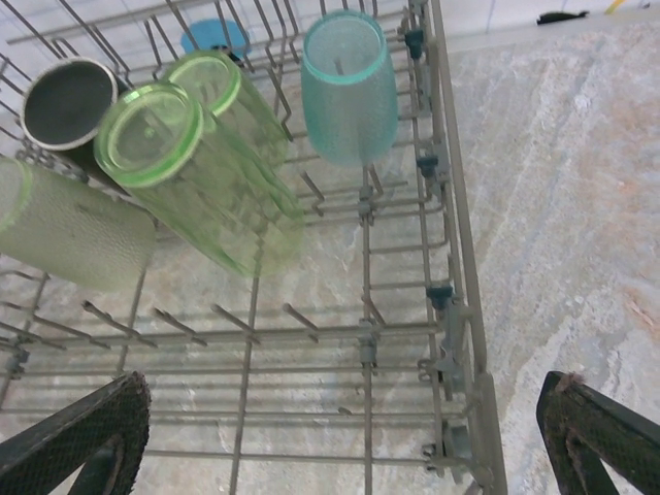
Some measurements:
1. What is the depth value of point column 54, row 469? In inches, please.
approx. 2.6 in
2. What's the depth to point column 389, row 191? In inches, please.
approx. 14.3 in
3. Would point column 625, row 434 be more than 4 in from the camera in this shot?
nope
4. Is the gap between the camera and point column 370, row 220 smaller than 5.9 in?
nope
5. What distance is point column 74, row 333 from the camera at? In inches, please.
approx. 14.3 in
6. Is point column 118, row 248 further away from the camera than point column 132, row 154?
yep
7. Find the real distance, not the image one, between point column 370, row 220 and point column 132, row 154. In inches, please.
approx. 6.9 in
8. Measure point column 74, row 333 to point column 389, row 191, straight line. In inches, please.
approx. 12.3 in
